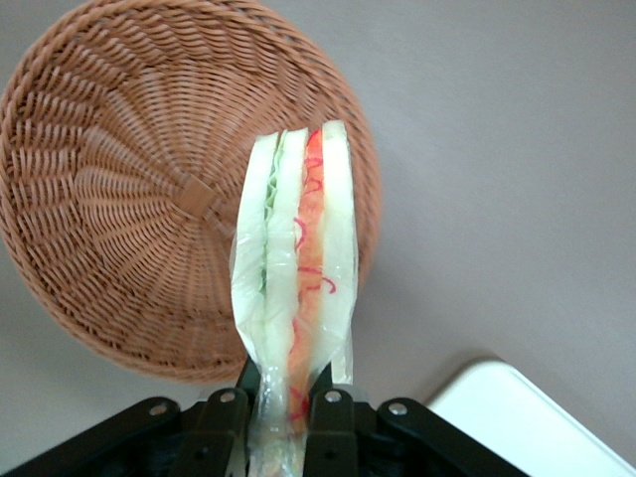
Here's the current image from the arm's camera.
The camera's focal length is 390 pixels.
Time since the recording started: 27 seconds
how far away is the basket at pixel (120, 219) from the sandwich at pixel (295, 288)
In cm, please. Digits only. 25.6
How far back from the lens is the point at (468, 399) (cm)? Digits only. 36.3
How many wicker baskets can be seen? There is one wicker basket.
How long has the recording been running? 27 seconds
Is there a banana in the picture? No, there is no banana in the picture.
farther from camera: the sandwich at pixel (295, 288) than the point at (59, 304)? no
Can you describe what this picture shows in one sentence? A black gripper holds a sandwich in clear plastic wrap, with a round brown wicker basket behind it on a plain grey surface.
